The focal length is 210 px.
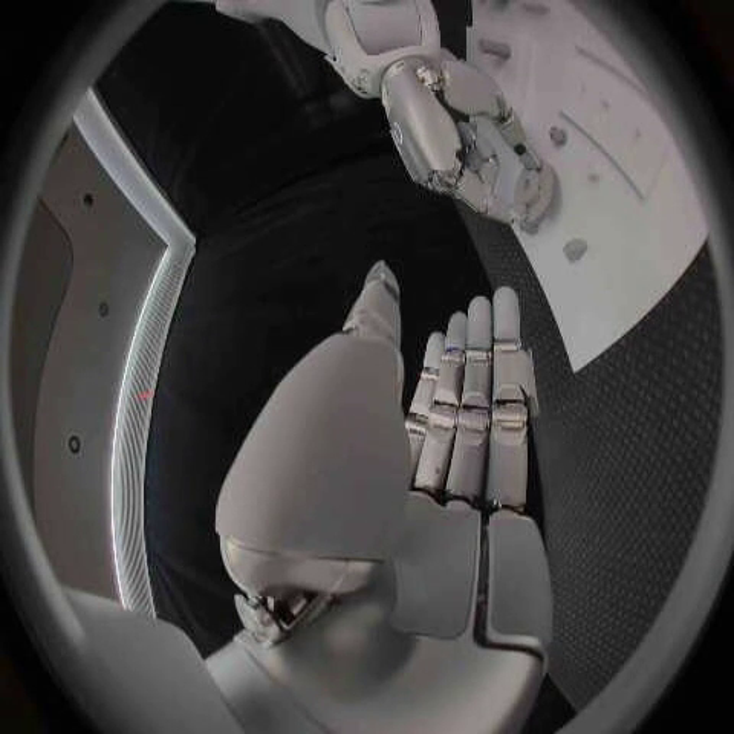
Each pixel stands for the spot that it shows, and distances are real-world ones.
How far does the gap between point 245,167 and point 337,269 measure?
97.9cm

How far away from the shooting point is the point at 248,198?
1.127 metres

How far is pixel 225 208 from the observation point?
113.2 cm

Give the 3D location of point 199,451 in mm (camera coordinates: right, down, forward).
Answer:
(-744, 297, 699)

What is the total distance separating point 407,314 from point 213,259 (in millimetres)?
1326

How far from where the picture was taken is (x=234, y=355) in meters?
0.801

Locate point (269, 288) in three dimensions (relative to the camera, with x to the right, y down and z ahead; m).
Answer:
(-0.463, -0.289, 0.870)

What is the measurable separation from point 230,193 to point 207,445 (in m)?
1.309

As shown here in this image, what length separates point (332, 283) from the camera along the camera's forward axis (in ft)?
2.610

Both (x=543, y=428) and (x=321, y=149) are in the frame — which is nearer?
(x=543, y=428)

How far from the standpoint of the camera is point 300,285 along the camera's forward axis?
83.3 cm

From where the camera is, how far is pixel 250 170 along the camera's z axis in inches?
38.70

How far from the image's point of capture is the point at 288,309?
0.806m

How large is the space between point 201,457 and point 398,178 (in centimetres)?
145.6

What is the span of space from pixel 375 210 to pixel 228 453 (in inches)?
41.75

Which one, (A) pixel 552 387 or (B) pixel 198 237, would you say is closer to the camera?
(A) pixel 552 387

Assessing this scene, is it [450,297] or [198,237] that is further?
[198,237]

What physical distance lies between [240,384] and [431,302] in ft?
2.545

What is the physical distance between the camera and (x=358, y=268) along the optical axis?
0.794 m

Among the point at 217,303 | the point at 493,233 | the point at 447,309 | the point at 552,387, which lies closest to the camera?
the point at 552,387

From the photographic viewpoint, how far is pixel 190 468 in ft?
2.238

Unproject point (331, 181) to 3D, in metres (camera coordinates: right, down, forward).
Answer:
(-0.236, -0.888, 1.049)

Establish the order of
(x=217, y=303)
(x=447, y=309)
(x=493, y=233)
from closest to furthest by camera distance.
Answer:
(x=493, y=233) < (x=447, y=309) < (x=217, y=303)
